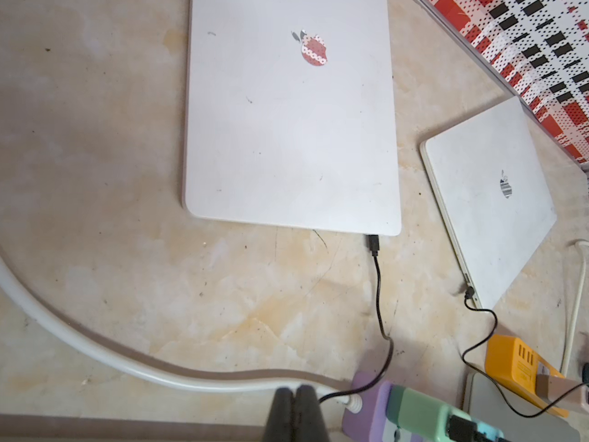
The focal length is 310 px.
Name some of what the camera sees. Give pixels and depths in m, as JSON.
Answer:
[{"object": "purple power strip", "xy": [371, 413], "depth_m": 0.238}, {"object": "green charger", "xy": [417, 416], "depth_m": 0.221}]

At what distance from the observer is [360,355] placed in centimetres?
27.5

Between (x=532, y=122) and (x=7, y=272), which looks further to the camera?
(x=532, y=122)

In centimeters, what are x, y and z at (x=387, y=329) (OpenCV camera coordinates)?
(9.1, 9.9, 29.8)

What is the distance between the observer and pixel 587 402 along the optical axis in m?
0.342

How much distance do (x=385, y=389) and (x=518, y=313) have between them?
32.2 centimetres

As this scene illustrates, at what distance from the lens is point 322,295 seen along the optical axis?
263 mm

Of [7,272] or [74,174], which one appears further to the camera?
[74,174]

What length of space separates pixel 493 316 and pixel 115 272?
443mm

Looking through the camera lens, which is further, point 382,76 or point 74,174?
point 382,76

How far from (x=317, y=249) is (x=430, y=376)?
7.39 inches

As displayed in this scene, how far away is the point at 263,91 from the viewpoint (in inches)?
9.63

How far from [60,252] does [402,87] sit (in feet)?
1.206

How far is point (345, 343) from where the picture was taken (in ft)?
0.880

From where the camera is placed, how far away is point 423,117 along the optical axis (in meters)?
0.385

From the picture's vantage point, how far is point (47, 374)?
0.159 metres

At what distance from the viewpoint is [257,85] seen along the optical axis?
0.243 metres

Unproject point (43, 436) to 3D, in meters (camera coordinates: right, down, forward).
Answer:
(-0.129, 0.104, 0.154)
